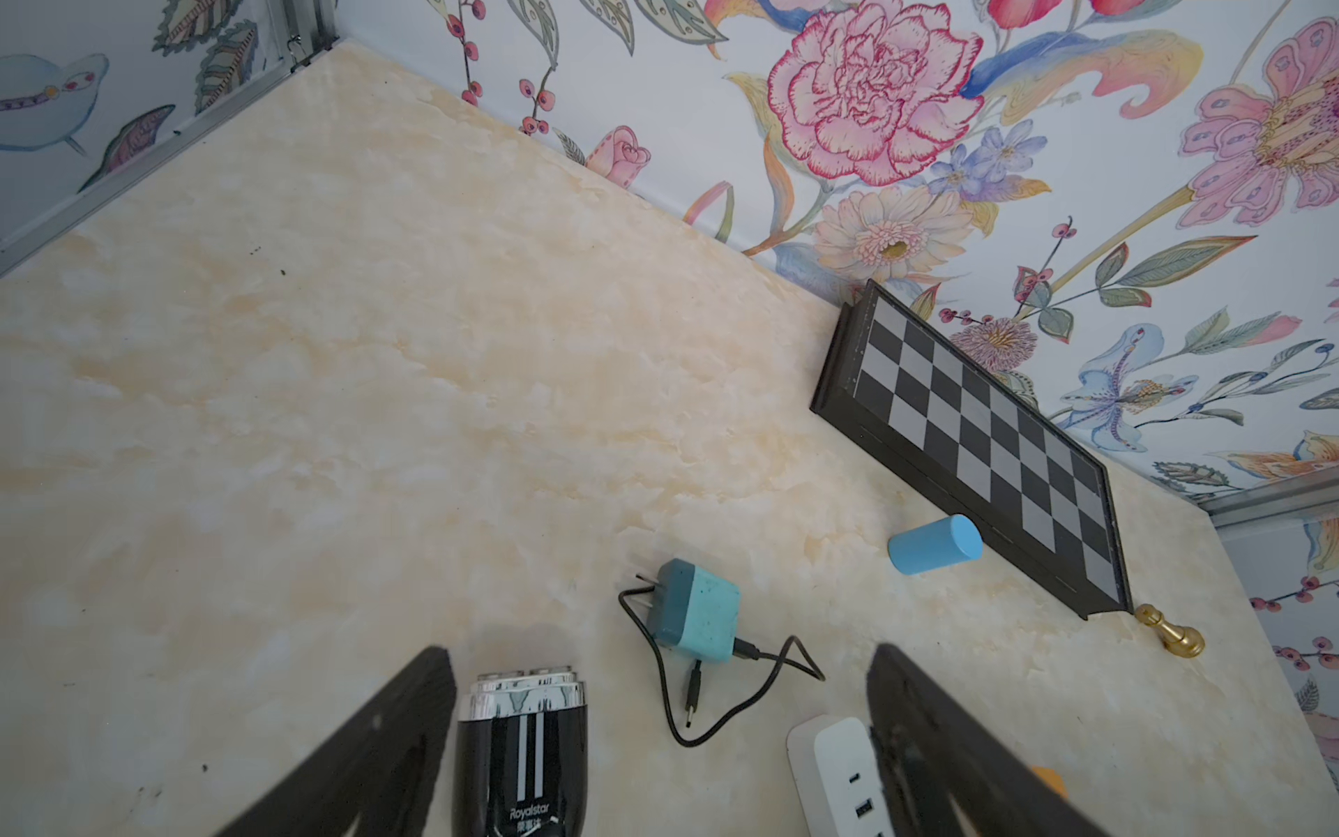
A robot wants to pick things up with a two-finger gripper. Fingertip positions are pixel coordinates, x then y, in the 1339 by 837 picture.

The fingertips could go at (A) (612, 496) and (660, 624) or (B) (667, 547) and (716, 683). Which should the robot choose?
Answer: B

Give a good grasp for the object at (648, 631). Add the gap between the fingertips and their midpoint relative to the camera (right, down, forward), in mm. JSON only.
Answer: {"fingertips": [[697, 558], [697, 686]], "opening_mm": 66, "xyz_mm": [20, 116, 277]}

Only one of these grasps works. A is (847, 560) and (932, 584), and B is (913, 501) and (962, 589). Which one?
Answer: B

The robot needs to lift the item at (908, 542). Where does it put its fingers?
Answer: [[914, 513], [946, 585]]

